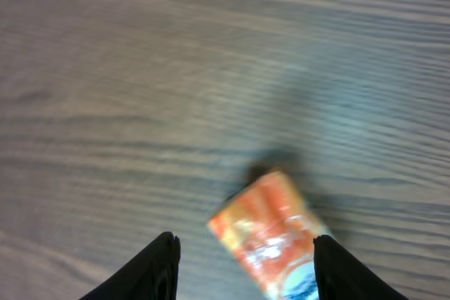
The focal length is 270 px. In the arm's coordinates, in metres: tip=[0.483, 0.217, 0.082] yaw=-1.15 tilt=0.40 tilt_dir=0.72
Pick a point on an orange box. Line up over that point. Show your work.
Orange box: at (266, 226)
Where the gripper would land: (264, 209)
Offset right in the picture ≈ 0.000 m
Offset up in the picture ≈ -0.009 m
Picture right, in the arm's axes = (cos(yaw), sin(yaw)) = (cos(-1.15), sin(-1.15)) = (0.408, -0.913)
Picture up, in the arm's axes = (-sin(yaw), cos(yaw)) = (0.913, 0.408)
Move = offset right · picture right + offset up · picture up = 0.000 · (0.408, -0.913) + (-0.009) · (0.913, 0.408) = (-0.008, -0.004) m
New position = tip + move = (0.483, 0.217) + (-0.008, -0.004) = (0.475, 0.213) m
Length of the move = √((-0.008)² + (-0.004)²) = 0.009 m
Lined up already (within 0.02 m)? 0.009 < 0.02, so yes
